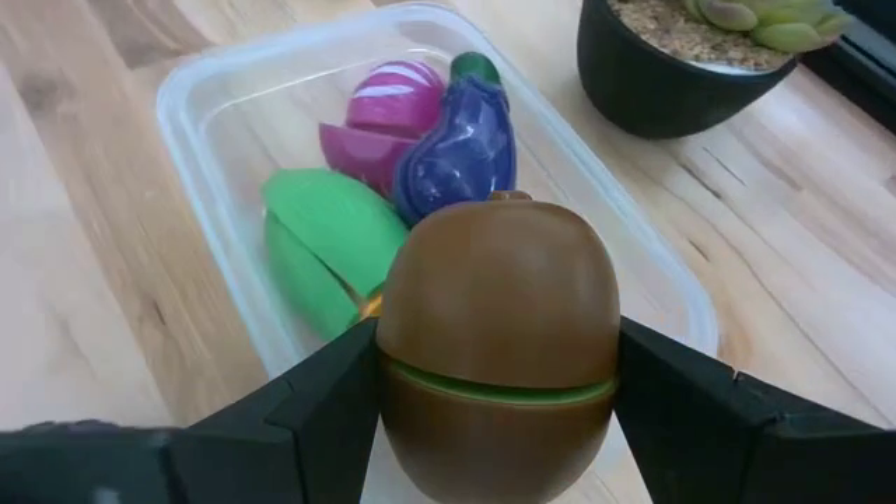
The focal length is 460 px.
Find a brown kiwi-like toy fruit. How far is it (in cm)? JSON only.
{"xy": [499, 343], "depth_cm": 7.8}
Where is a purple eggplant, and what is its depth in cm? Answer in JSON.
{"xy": [455, 140], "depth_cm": 14.1}
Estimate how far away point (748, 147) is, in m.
0.256
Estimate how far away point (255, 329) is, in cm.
12.0
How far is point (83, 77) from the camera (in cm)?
20.9
